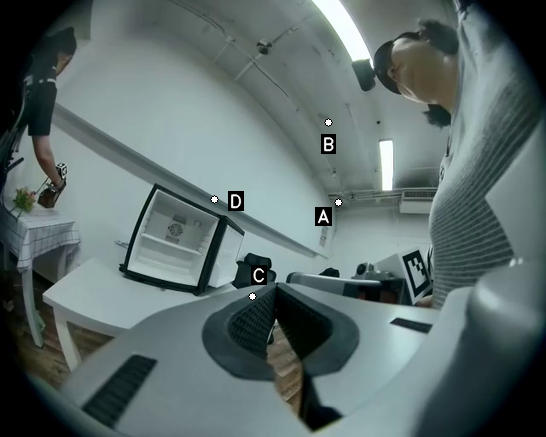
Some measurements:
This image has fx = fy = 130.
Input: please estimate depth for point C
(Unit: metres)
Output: Roughly 0.09 metres from the viewpoint.
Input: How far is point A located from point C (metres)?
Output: They're about 4.08 metres apart.
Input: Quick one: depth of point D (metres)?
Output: 1.32 metres from the camera.
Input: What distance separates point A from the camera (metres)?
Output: Approximately 3.61 metres.
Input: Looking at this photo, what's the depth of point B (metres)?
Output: Maybe 1.86 metres.
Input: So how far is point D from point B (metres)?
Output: Looks like 2.26 metres.
